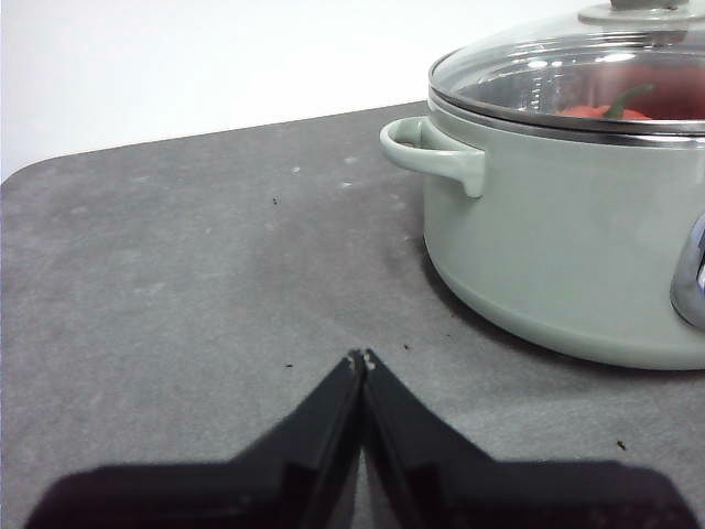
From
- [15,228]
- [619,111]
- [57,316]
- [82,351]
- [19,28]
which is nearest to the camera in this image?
[619,111]

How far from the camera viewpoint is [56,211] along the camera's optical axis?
552 millimetres

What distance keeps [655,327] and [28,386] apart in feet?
1.170

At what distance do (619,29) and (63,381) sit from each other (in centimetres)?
38.1

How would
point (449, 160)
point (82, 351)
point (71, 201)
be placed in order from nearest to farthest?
point (449, 160)
point (82, 351)
point (71, 201)

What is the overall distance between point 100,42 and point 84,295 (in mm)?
431

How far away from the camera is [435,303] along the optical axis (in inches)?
13.54

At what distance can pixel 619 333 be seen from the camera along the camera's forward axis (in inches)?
9.53

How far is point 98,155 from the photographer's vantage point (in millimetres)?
707

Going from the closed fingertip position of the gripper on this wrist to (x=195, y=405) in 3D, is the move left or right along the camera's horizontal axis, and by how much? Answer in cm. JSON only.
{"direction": "left", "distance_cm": 9.4}

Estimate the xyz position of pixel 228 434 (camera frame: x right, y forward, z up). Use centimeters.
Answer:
(-7.0, 26.7, -9.0)

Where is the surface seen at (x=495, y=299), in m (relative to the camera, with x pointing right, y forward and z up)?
(0.075, 0.278, -0.019)

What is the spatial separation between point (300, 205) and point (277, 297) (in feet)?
0.508

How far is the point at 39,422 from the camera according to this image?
28.7cm

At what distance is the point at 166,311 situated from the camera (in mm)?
369

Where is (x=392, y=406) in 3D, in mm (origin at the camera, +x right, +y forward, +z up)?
(6, 98, -28)

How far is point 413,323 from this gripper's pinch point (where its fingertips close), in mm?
200

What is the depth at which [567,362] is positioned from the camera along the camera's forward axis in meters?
0.285

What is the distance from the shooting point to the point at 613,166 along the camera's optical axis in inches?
8.10

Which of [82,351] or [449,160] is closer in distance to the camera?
[449,160]

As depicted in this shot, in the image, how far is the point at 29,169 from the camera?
0.691 meters

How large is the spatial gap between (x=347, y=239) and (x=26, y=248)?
0.309 metres

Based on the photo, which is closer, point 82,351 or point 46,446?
point 46,446

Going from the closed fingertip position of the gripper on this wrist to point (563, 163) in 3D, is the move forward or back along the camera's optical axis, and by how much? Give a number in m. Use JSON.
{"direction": "forward", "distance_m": 0.084}

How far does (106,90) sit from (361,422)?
2.387 feet

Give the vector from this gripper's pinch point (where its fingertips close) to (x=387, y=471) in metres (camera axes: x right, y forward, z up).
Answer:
(0.005, -0.044, -0.009)

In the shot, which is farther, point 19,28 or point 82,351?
point 19,28
